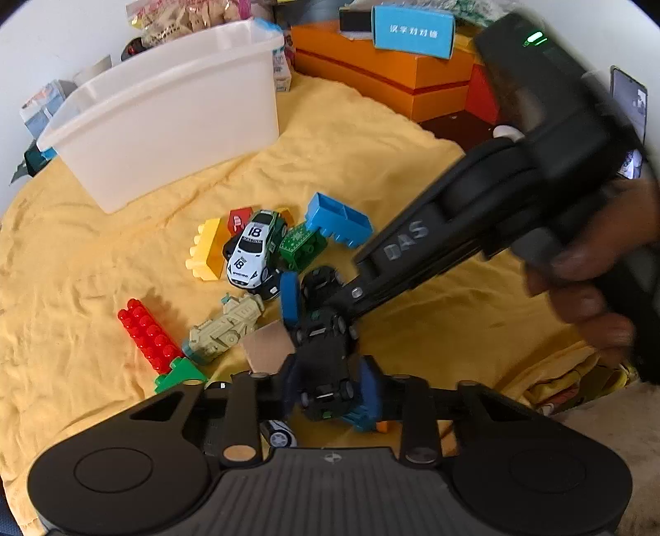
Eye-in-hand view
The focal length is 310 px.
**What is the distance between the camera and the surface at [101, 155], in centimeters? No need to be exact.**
23 centimeters.

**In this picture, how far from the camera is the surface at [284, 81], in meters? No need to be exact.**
0.41 meters.

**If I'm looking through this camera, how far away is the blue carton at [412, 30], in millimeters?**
261 millimeters.

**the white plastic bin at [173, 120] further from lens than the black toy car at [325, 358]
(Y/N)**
Y.

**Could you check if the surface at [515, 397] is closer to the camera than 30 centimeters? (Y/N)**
Y.

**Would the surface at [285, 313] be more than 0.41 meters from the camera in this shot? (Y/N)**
N.

